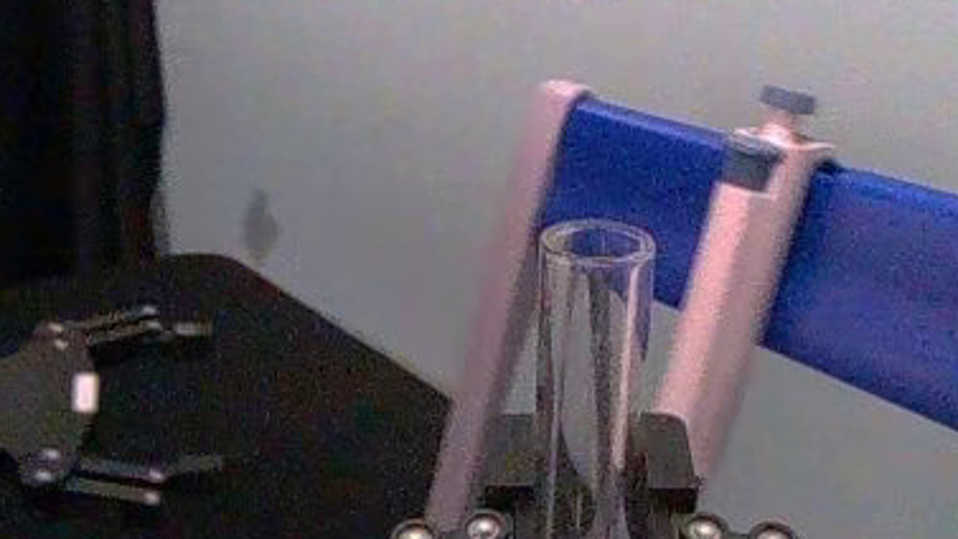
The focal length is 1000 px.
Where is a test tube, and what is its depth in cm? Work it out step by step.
Position in the image: (588, 408)
Edges: (537, 432), (631, 434)
Size in pixels = √((631 - 537)² + (434 - 432)²) = 94 px
Actual size ≈ 1.3 cm
Distance from the camera = focal length · actual size / size in pixels = 1000 · 1.3 / 94 = 13.8 cm
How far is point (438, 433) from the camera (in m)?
0.674
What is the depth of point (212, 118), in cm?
95.6
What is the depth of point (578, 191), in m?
0.427
